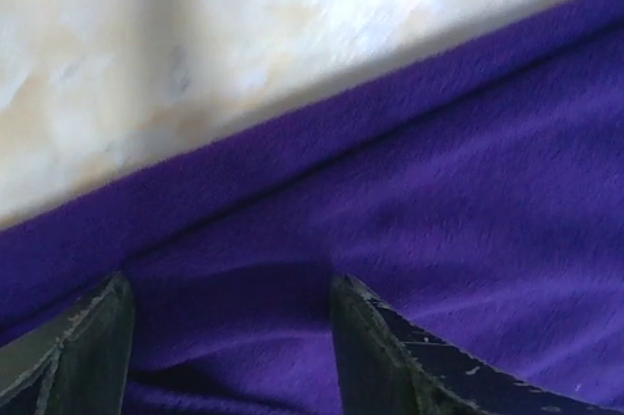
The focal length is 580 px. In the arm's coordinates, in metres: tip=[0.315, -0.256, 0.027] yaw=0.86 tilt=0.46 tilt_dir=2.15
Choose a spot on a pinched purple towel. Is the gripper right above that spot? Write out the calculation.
Pinched purple towel: pixel (536, 182)
Going straight down, the gripper lands at: (228, 282)
Gap right in the picture ≈ 0.084 m
Gap up in the picture ≈ 0.024 m
Picture right, in the arm's axes = (cos(yaw), sin(yaw)) = (cos(0.86), sin(0.86)) = (0.652, 0.758)
Picture up, in the arm's axes = (-sin(yaw), cos(yaw)) = (-0.758, 0.652)
Move = gap right * picture right + gap up * picture up = 0.084 * (0.652, 0.758) + 0.024 * (-0.758, 0.652) = (0.037, 0.079) m
New position = tip + move = (0.315, -0.256) + (0.037, 0.079) = (0.352, -0.177) m
Distance to move = sqrt(0.037^2 + 0.079^2) = 0.087 m
Lined up (within 0.02 m)? 0.087 >= 0.02, so no
